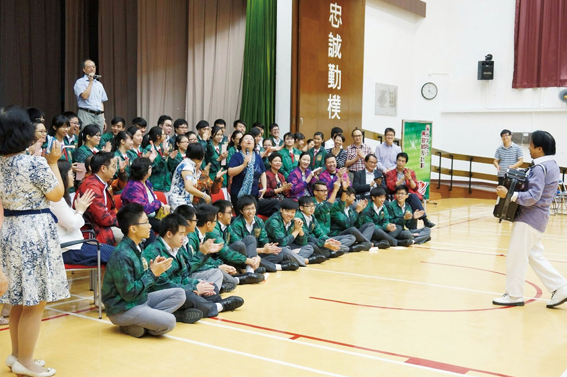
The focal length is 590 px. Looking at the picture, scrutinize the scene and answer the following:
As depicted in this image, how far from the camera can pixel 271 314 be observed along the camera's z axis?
4.62 metres

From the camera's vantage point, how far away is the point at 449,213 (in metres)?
11.9

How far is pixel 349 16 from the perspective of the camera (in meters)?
12.3

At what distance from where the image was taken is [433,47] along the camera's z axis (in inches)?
627

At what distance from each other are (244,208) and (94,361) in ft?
9.41

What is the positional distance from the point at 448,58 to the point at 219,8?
7.40 metres

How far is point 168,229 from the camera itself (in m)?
4.42

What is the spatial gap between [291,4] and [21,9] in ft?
15.0

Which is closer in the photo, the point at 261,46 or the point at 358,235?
the point at 358,235

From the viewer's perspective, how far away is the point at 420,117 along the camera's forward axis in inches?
633

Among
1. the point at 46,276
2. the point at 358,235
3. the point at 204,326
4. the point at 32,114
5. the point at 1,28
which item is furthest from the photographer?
the point at 1,28

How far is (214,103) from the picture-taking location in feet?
36.1

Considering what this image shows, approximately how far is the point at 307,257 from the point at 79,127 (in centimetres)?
329

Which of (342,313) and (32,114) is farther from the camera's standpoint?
(32,114)

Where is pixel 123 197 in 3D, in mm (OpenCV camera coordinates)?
(-1473, 86, 5401)

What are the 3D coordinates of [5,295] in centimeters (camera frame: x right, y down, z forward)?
(-141, 55, 297)

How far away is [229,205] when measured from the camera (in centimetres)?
587

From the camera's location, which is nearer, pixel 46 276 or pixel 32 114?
pixel 46 276

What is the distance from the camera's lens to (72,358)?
140 inches

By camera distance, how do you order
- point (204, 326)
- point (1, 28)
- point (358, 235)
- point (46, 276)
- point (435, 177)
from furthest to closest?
point (435, 177) > point (1, 28) > point (358, 235) > point (204, 326) > point (46, 276)

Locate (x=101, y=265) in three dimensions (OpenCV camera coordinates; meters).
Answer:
(-1.42, 0.60, 4.56)

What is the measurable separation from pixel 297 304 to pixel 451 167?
11.4m

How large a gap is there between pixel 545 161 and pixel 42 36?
26.8ft
